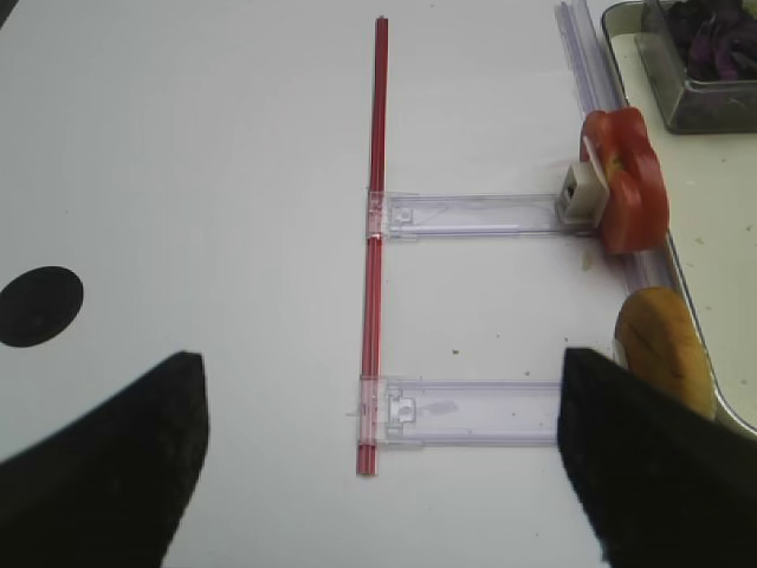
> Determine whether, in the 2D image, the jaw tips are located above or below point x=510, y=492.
above
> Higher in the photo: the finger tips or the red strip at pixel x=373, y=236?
the red strip at pixel x=373, y=236
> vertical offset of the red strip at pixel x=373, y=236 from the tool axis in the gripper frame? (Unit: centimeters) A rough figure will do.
6 cm down
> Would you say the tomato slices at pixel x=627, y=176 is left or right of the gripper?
right
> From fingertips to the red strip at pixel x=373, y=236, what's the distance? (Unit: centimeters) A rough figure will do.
28 cm
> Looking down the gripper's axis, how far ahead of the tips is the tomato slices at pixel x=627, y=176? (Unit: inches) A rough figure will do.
9 in
